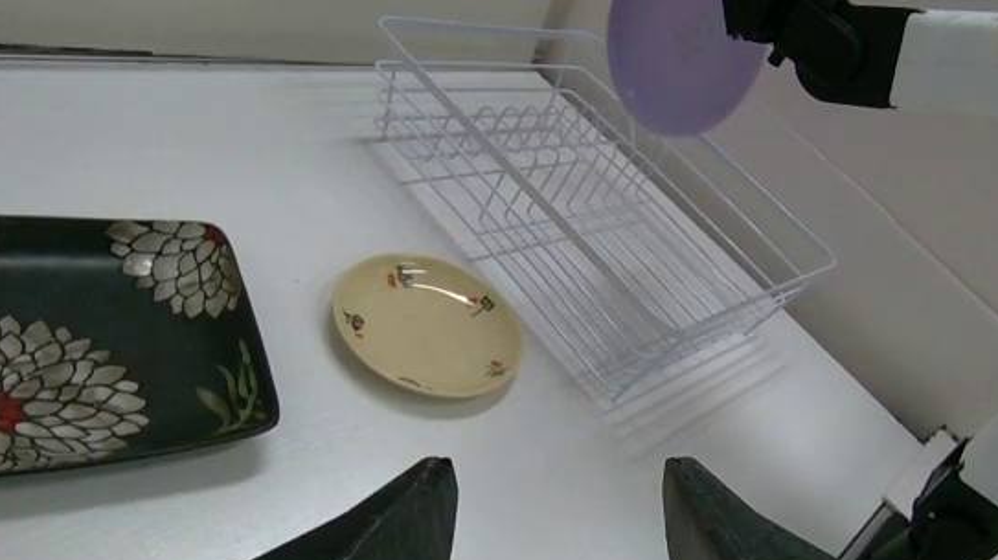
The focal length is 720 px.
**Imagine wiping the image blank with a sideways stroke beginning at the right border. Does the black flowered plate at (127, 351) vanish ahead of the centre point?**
no

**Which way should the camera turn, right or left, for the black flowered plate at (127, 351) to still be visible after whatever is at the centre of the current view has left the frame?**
left

